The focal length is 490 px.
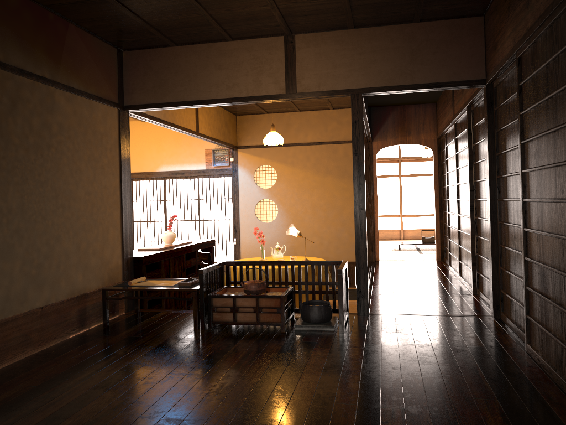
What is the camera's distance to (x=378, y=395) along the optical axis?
2606 mm

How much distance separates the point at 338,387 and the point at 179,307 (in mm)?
3507

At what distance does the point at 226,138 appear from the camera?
8.13 m

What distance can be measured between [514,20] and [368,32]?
140 centimetres

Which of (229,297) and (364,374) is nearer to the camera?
(364,374)

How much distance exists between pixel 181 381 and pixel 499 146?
3.10 metres

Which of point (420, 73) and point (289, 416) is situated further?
point (420, 73)

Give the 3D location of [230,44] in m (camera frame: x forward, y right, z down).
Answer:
(4.68, -0.50, -1.47)

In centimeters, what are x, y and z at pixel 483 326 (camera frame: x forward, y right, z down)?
(394, 161, 103)

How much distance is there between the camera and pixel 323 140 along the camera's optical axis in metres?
8.40

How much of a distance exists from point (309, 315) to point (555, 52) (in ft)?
8.35

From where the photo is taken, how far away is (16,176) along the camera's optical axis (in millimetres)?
3447

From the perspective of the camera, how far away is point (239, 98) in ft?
15.3

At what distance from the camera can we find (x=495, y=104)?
13.6 feet

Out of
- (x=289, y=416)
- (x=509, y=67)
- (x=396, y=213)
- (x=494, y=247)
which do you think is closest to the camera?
(x=289, y=416)

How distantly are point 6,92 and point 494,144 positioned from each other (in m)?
3.82

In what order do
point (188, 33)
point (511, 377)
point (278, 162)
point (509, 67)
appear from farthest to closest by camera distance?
point (278, 162) → point (188, 33) → point (509, 67) → point (511, 377)

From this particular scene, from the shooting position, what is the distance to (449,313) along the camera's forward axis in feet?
14.5

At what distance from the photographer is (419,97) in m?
7.54

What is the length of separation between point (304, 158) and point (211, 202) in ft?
10.2

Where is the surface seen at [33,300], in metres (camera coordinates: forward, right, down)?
(3.58, -1.82, 0.75)

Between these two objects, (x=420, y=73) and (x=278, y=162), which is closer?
(x=420, y=73)

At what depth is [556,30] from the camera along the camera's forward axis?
2.59 metres
